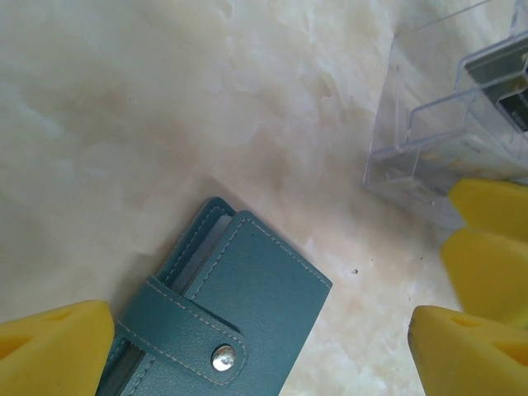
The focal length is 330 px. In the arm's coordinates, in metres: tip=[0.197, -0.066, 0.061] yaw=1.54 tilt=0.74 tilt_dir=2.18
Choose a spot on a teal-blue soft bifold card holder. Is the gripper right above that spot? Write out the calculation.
Teal-blue soft bifold card holder: pixel (219, 325)
Spot straight below the gripper: (207, 289)
Error right in the image ≈ 0.003 m
Error up in the image ≈ -0.013 m
Image right, in the arm's axes = (cos(yaw), sin(yaw)) = (cos(1.54), sin(1.54)) = (0.031, 1.000)
Image up, in the arm's axes = (-sin(yaw), cos(yaw)) = (-1.000, 0.031)
Move = error right × image right + error up × image up = 0.003 × (0.031, 1.000) + (-0.013) × (-1.000, 0.031) = (0.013, 0.003) m
New position = tip + move = (0.197, -0.066) + (0.013, 0.003) = (0.210, -0.063) m
Length of the move = √(0.013² + 0.003²) = 0.013 m
Lined up (within 0.02 m)? 0.013 < 0.02, so yes
